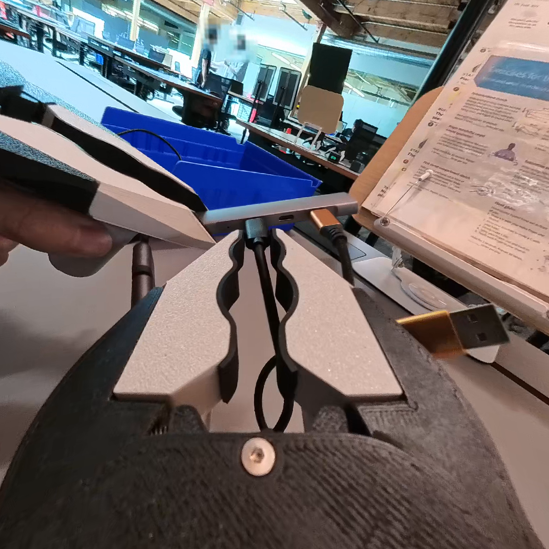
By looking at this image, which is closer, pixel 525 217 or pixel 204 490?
pixel 204 490

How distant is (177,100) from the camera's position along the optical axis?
4.354 m

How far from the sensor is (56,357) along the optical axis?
0.181m

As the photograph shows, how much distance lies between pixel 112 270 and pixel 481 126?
1.567ft

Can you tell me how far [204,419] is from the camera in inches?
6.80

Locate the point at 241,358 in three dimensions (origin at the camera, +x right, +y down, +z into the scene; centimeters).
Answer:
(-3.0, 6.9, 24.3)

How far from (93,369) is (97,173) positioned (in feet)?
0.265

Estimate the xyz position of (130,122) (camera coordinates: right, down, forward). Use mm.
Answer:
(-223, -234, 409)

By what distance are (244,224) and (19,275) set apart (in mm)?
203

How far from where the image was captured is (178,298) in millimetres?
88

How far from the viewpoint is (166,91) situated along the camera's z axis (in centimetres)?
292.0

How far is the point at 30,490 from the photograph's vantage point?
0.048m

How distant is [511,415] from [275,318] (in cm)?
34.0

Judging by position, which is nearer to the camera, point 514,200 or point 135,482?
point 135,482

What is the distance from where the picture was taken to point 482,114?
38.1 cm

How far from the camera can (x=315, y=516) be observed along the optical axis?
4.6 centimetres

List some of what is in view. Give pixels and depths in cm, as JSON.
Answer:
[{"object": "grey hub", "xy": [280, 212], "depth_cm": 15.7}, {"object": "loose orange USB plug", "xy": [452, 329], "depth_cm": 9.7}, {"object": "black plug", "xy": [253, 228], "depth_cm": 14.4}]

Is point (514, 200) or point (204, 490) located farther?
point (514, 200)
